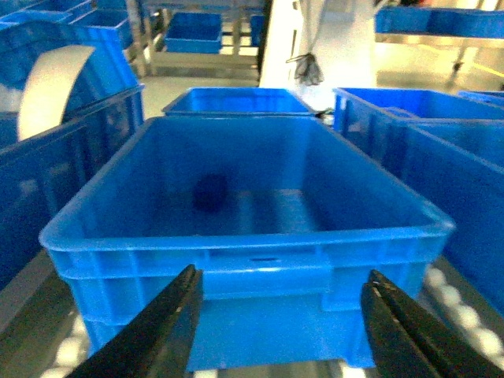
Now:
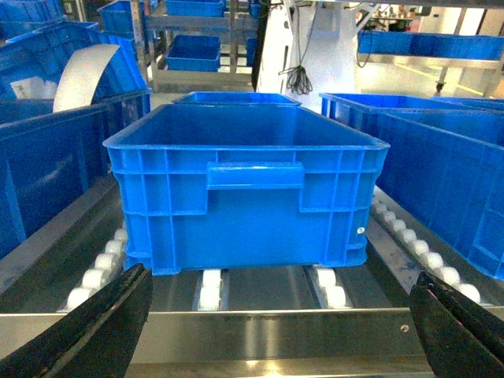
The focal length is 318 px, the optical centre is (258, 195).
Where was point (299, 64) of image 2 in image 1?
[309, 51]
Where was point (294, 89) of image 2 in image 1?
[303, 79]
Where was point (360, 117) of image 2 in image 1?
[383, 128]
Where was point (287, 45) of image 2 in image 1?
[295, 29]
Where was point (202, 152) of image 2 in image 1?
[186, 249]
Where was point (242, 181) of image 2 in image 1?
[243, 288]
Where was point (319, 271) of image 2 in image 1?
[344, 368]
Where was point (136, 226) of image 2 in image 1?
[99, 334]
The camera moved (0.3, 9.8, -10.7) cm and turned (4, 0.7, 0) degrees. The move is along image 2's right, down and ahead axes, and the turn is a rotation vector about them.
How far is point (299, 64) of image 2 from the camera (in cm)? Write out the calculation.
In image 1: (309, 51)
Lens distortion: small
With the camera's turn undone = (309, 51) rotated by (-4, -0.7, 0) degrees = (304, 77)
Shift in y = 77 - 64 = 13 px
Pixels from centre = 77 - 195 = -118 px
Depth = (focal length × move down - pixels from centre × move ahead) / shift = (318 × 9.8 - (-118) × (-10.7)) / 13 = (3116.4 - 1262.6) / 13 = 1853.8 / 13 = 142.6 cm
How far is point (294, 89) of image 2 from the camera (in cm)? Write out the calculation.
In image 1: (303, 79)
Lens distortion: small
With the camera's turn undone = (303, 79) rotated by (-4, -0.7, 0) degrees = (298, 104)
Shift in y = 104 - 89 = 15 px
Pixels from centre = 104 - 195 = -91 px
Depth = (focal length × move down - pixels from centre × move ahead) / shift = (318 × 9.8 - (-91) × (-10.7)) / 15 = (3116.4 - 973.7) / 15 = 2142.7 / 15 = 142.8 cm
